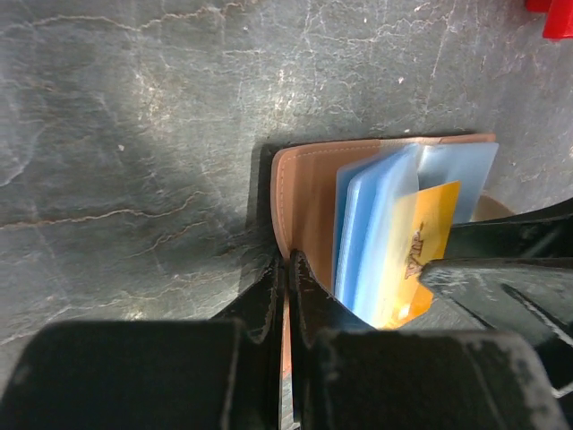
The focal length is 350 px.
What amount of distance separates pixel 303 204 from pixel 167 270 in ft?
0.19

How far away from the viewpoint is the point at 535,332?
16.4 centimetres

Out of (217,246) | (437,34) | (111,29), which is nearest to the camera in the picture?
(111,29)

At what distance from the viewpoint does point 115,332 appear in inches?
1.30

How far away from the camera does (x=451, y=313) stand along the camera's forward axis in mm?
314

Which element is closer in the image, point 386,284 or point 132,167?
point 132,167

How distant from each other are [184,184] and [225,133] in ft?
0.07

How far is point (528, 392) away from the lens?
30 millimetres

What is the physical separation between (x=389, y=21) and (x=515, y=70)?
4.69 inches

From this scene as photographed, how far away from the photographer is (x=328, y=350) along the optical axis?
34 mm

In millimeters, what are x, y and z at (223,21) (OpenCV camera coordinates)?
(-20, -56, 100)

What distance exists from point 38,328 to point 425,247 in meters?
0.17

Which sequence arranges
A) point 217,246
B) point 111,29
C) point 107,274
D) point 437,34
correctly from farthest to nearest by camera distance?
point 437,34 > point 217,246 > point 107,274 > point 111,29

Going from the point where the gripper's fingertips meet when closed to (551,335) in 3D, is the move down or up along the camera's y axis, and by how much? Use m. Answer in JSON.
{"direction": "down", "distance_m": 0.036}

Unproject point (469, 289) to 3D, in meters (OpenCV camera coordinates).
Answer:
(0.084, 0.035, 0.164)

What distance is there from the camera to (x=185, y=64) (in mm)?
99

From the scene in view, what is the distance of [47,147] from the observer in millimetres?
88

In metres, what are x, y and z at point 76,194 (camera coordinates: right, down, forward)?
(-0.059, -0.006, 0.096)

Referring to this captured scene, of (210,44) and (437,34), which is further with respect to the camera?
(437,34)

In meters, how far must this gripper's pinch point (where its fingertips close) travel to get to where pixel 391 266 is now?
0.05

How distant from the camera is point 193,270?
0.13 m

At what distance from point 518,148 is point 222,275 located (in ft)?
0.78

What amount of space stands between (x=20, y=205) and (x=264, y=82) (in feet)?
0.26

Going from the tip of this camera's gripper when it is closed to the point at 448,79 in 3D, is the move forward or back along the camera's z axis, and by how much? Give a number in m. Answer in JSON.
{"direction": "forward", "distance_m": 0.023}

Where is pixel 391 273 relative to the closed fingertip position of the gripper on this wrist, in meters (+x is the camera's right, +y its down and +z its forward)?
(0.050, 0.008, 0.020)

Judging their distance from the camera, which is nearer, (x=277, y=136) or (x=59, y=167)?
(x=59, y=167)

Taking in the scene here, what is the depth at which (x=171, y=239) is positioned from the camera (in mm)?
119
